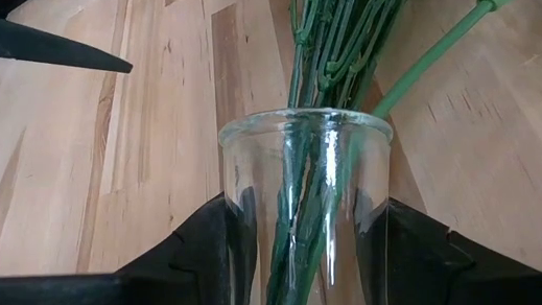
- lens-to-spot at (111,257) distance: 18 cm
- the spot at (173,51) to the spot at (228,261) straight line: 20 cm
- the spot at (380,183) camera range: 9 cm
